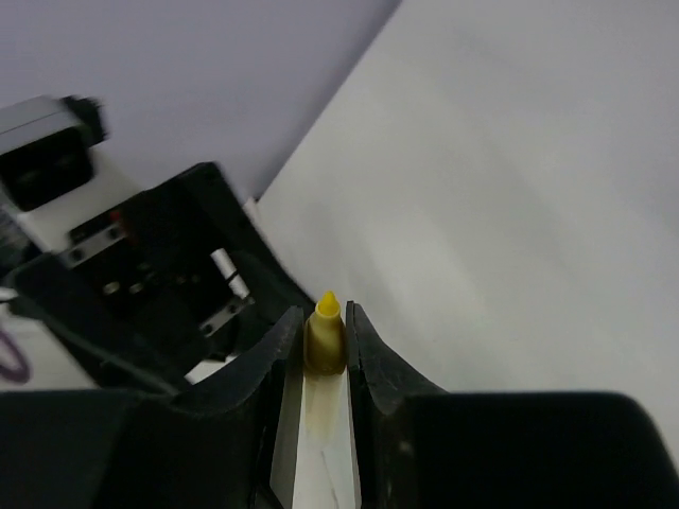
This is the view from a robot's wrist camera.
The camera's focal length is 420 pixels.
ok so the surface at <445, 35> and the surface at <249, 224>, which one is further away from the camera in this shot the surface at <445, 35>
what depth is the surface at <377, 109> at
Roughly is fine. ~22 in
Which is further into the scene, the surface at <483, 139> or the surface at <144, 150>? the surface at <144, 150>
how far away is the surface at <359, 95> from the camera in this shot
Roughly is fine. ~24 in
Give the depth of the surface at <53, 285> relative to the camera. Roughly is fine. ~7 in
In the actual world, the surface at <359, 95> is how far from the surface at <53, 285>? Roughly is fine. ~20 in
